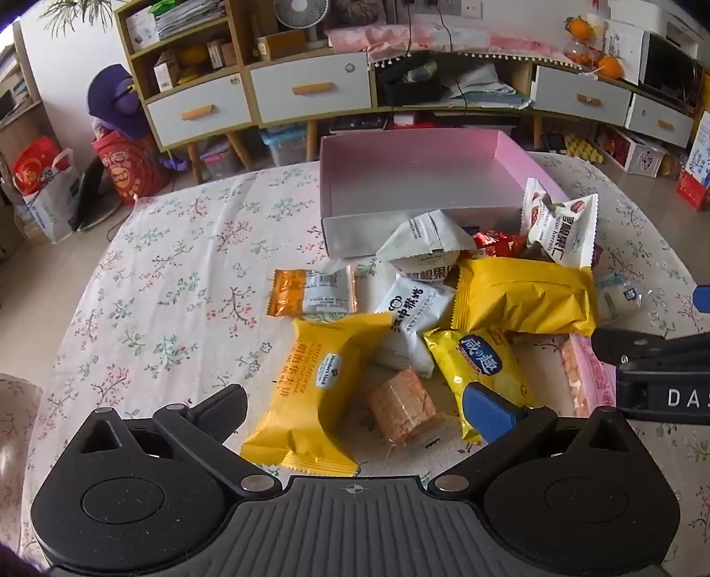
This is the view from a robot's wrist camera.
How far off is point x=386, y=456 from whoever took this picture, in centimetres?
The camera is 19.3 cm from point x=386, y=456.
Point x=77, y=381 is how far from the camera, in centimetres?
Approximately 25.0 cm.
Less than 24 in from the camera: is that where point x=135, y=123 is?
nope
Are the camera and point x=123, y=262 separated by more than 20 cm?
yep
